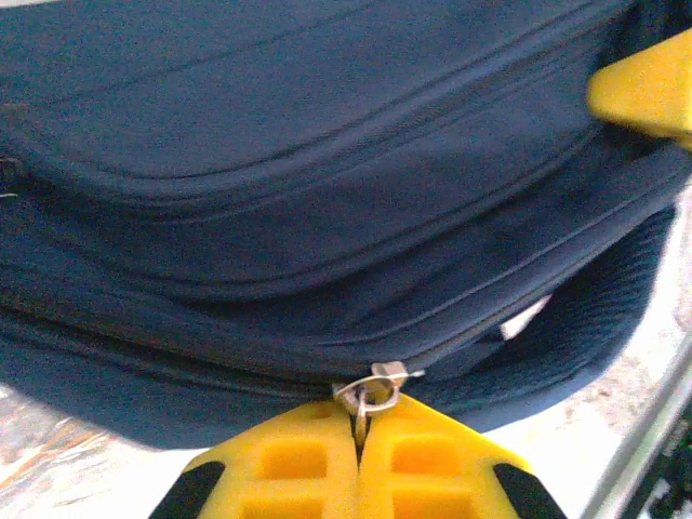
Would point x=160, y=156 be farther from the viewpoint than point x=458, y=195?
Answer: no
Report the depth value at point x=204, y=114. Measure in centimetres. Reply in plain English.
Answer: The camera's distance to point x=204, y=114 comes out to 14.0 cm.
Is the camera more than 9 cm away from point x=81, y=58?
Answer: yes
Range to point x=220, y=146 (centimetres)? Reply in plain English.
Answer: The z-distance from the camera to point x=220, y=146 is 13.9 cm.
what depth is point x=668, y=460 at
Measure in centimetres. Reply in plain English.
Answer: Seen from the camera, point x=668, y=460 lies at a depth of 35.9 cm.
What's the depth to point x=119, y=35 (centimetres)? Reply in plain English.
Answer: From the viewpoint of this photo, point x=119, y=35 is 13.7 cm away.
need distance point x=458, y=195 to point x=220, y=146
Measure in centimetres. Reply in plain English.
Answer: The straight-line distance between point x=458, y=195 and point x=220, y=146 is 8.6 cm.
